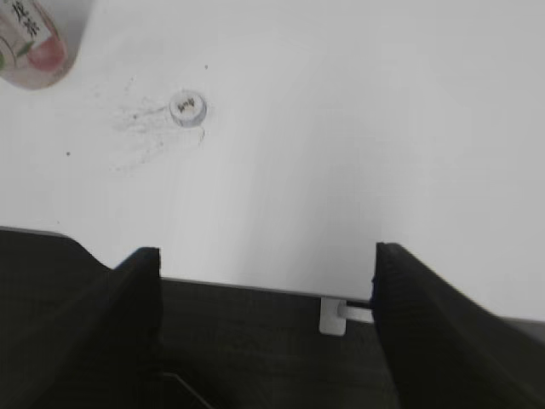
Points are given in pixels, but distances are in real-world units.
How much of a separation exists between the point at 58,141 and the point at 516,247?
384 mm

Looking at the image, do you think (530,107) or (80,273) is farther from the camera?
(80,273)

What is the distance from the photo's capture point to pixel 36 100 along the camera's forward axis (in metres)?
0.364

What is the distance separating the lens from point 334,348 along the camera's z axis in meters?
1.053

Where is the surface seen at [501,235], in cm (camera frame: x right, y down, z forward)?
(18.2, 3.8, 33.9)

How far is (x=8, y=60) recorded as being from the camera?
0.326 metres

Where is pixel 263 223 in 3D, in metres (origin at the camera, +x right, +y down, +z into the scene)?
(-0.009, 0.028, 0.336)

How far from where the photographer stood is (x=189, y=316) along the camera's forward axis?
3.516ft

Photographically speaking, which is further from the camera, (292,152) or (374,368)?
(374,368)

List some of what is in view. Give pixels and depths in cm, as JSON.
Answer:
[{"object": "small white bracket", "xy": [335, 317], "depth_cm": 106.9}]

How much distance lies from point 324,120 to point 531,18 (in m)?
0.235

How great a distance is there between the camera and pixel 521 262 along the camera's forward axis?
332 mm

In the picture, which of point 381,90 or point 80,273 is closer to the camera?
point 381,90

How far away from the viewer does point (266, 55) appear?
386 mm

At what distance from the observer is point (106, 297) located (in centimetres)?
8.9

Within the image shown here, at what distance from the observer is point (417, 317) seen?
0.091 m

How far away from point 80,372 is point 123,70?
1.147ft

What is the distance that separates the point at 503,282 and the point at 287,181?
0.186 metres
